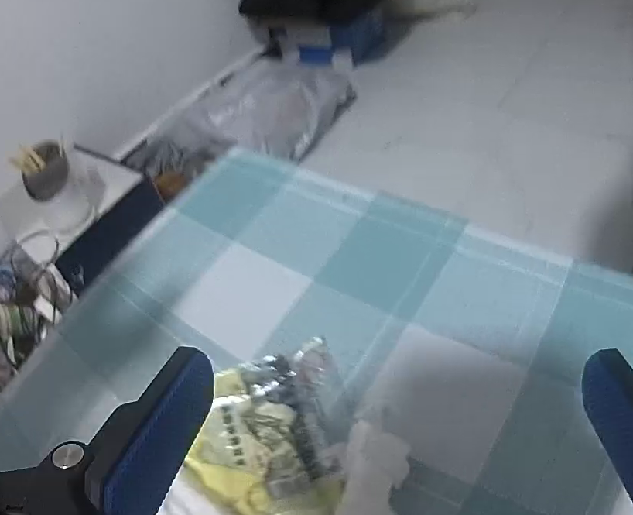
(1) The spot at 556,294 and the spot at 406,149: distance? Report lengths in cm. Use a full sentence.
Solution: The spot at 556,294 and the spot at 406,149 sit about 82.1 centimetres from each other.
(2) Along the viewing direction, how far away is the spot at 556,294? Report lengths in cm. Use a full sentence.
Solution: From the viewpoint of this photo, the spot at 556,294 is 25.6 centimetres away.
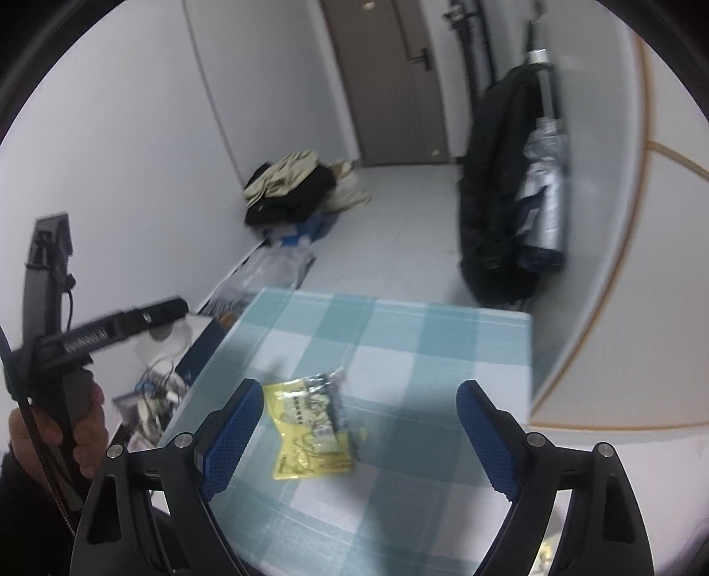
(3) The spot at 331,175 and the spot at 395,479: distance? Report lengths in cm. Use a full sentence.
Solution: The spot at 331,175 and the spot at 395,479 sit about 148.0 centimetres from each other.
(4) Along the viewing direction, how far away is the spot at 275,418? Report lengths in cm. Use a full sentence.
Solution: From the viewpoint of this photo, the spot at 275,418 is 28.8 centimetres away.
